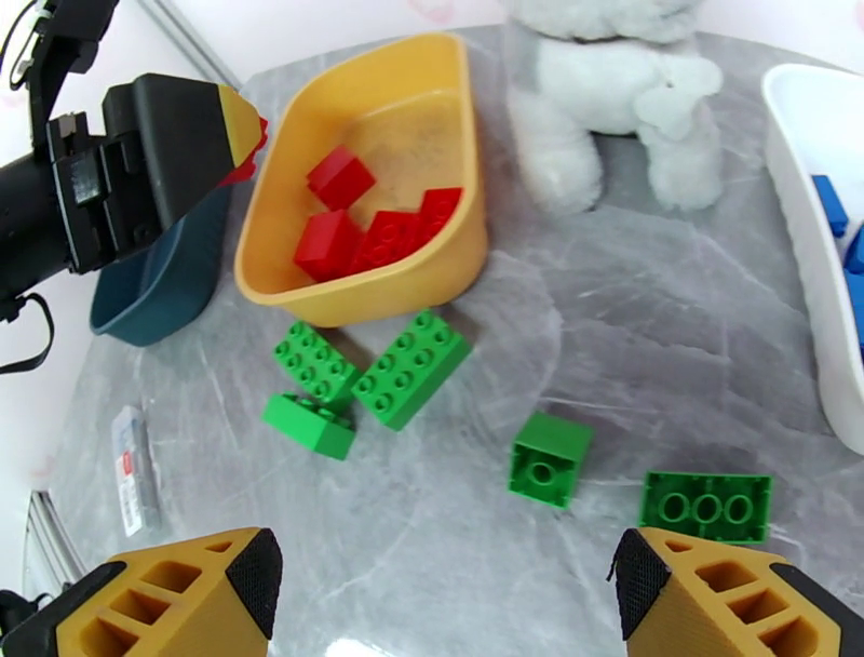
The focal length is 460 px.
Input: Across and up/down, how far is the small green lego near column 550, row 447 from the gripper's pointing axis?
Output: Go 4.4 centimeters to the right and 4.8 centimeters down.
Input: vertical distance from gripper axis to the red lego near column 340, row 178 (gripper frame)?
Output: Nudge it 3.8 centimeters up.
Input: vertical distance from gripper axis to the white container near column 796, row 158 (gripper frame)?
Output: Nudge it 8.9 centimeters up.
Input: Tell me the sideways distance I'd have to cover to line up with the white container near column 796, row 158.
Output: 17.5 centimeters to the right, more or less.
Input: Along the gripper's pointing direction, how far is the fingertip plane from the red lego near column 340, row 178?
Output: Roughly 28.3 centimeters ahead of the tips.
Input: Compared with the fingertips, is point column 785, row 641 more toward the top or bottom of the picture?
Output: Point column 785, row 641 is closer to the bottom edge than the fingertips.
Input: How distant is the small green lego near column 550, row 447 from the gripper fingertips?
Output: It's 11.1 centimeters.
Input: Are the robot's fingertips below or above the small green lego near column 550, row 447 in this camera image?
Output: In the camera image, the robot's fingertips are below the small green lego near column 550, row 447.
